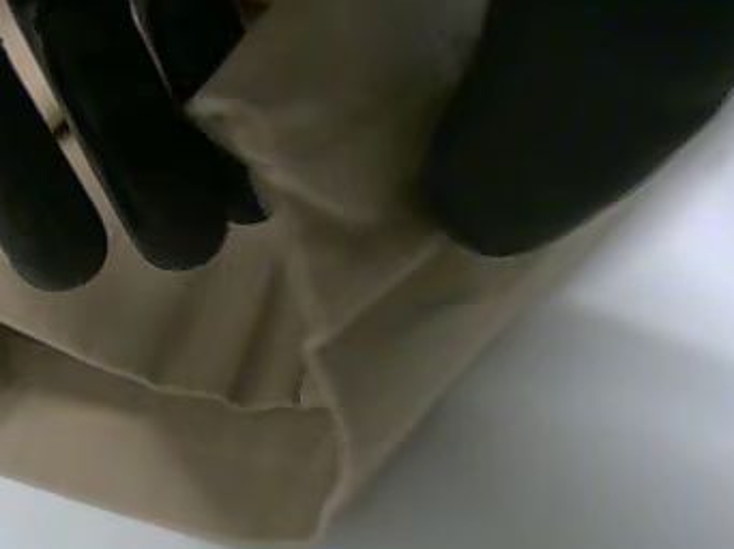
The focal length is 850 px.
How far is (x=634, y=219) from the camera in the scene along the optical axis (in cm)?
19.7

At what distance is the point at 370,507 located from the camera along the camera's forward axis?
175 millimetres

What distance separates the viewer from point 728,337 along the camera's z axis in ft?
0.58

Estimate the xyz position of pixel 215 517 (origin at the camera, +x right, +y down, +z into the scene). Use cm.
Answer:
(-3.3, 5.3, 18.0)

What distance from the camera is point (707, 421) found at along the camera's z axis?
0.557 feet

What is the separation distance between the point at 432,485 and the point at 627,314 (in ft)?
0.18

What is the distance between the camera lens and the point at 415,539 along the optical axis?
0.17m

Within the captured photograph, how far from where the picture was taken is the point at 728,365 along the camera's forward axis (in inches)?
6.87

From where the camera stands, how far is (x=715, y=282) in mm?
184

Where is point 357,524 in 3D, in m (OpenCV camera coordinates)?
(-0.002, 0.052, 0.174)

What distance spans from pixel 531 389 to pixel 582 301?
0.02 meters

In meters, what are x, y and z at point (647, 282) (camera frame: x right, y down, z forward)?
(0.060, 0.002, 0.188)

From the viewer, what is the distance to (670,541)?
16.0 centimetres

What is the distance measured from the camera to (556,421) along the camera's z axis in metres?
0.18
